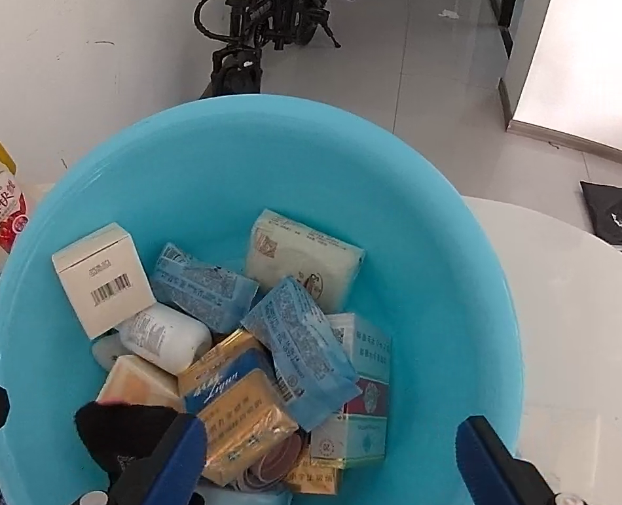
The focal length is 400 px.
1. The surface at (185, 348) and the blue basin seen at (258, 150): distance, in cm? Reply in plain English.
The distance separating the surface at (185, 348) and the blue basin seen at (258, 150) is roughly 12.8 cm.
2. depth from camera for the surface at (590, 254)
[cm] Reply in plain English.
Along the camera's viewing axis, the surface at (590, 254) is 32.4 cm out.
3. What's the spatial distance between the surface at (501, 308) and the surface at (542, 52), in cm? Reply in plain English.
In the real scene, the surface at (501, 308) and the surface at (542, 52) are separated by 137.7 cm, point to point.
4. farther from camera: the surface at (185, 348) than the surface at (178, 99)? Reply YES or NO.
NO
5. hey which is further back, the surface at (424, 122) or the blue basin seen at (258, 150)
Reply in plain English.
Of the surface at (424, 122) and the blue basin seen at (258, 150), the one farther from the camera is the surface at (424, 122).
